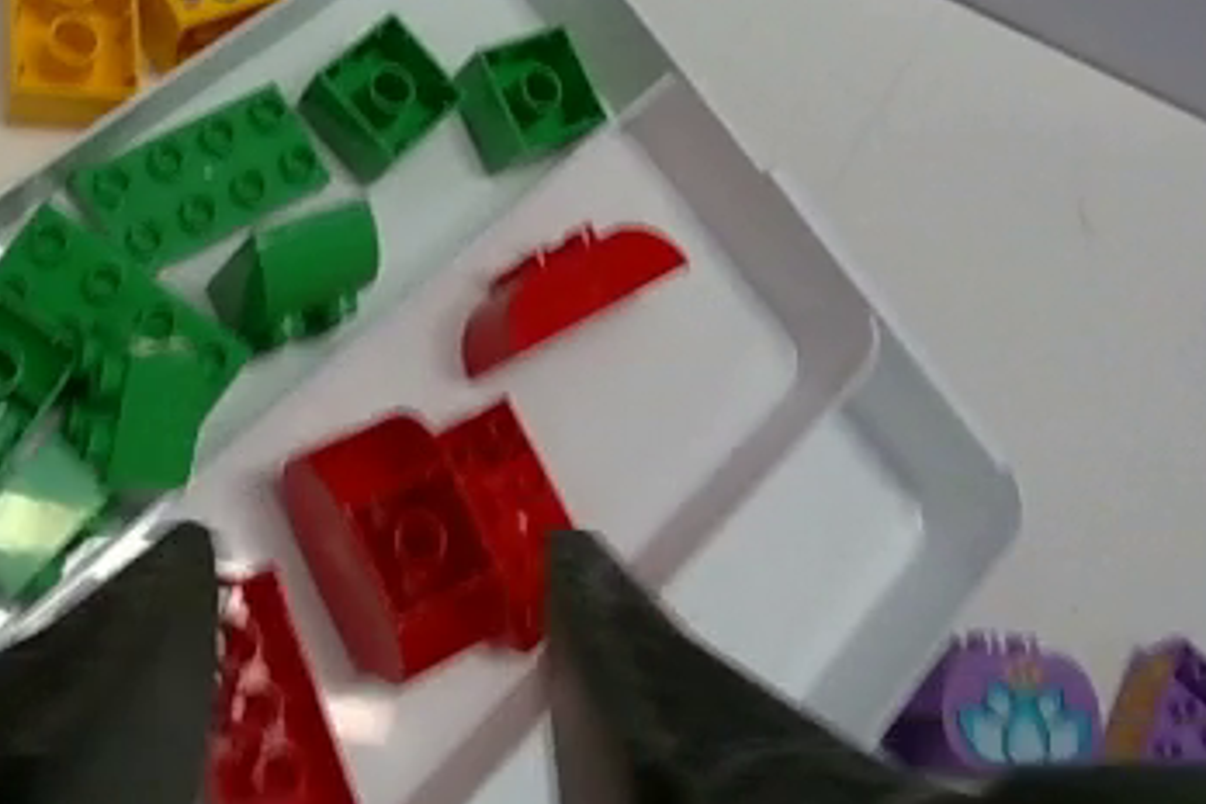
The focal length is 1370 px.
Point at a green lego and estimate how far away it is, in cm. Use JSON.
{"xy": [528, 88], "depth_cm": 39.8}
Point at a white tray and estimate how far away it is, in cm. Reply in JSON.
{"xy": [743, 427], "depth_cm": 41.9}
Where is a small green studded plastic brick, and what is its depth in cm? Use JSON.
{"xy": [372, 105], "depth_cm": 36.9}
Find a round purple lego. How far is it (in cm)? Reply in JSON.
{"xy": [1003, 701], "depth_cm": 40.5}
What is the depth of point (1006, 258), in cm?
48.4
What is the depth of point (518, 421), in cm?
36.7
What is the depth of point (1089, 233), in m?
0.50
